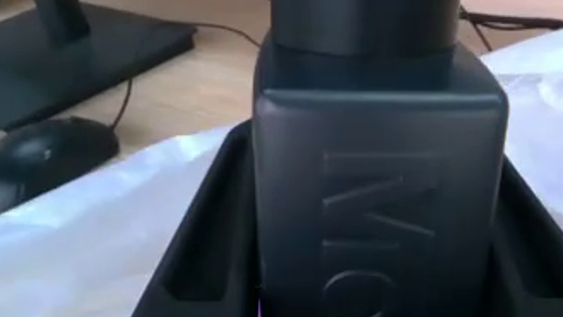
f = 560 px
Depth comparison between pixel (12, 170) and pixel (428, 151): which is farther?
pixel (12, 170)
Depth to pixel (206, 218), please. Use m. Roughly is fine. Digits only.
0.10
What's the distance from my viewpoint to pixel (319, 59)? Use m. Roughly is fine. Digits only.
0.08
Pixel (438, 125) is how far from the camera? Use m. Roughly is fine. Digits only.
0.07
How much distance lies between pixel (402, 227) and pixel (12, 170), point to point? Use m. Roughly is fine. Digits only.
0.27
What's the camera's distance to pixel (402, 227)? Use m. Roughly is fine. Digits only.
0.08
